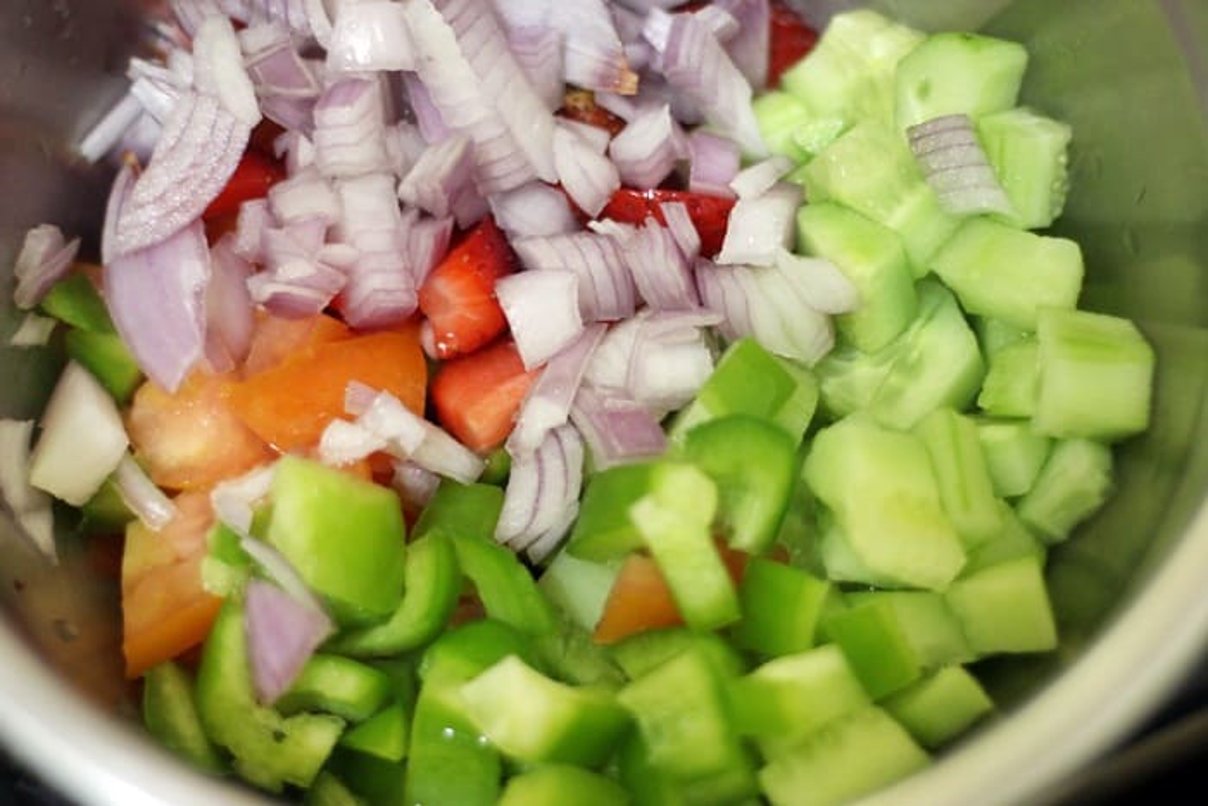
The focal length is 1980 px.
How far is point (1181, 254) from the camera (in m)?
0.255
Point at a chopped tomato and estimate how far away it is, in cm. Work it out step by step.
Pixel: (325, 385)
Endpoints: (239, 416), (421, 352)
Size in pixels = sqrt((421 - 239)^2 + (416 - 352)^2) = 193 px
True size: about 2.6 cm
Distance from the camera = focal length * true size / size in pixels = 1980 * 2.6 / 193 = 26.7 cm
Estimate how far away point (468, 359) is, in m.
0.273
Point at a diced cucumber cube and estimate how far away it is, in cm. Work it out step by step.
Pixel: (886, 501)
Endpoints: (830, 427), (944, 584)
Size in pixels = sqrt((944 - 830)^2 + (584 - 427)^2) = 194 px
True size: about 2.3 cm
Distance from the camera = focal length * true size / size in pixels = 1980 * 2.3 / 194 = 23.5 cm
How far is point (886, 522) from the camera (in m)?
0.238
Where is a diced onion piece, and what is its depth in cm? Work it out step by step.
Pixel: (78, 439)
Endpoints: (68, 503), (88, 371)
Size in pixels = sqrt((88 - 68)^2 + (503 - 371)^2) = 134 px
True size: about 1.7 cm
Distance from the camera = focal length * true size / size in pixels = 1980 * 1.7 / 134 = 25.1 cm
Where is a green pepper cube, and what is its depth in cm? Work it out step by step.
Pixel: (542, 715)
Endpoints: (458, 691), (620, 737)
Size in pixels = sqrt((620 - 458)^2 + (737 - 691)^2) = 168 px
True size: about 2.0 cm
Distance from the camera = focal length * true size / size in pixels = 1980 * 2.0 / 168 = 23.6 cm
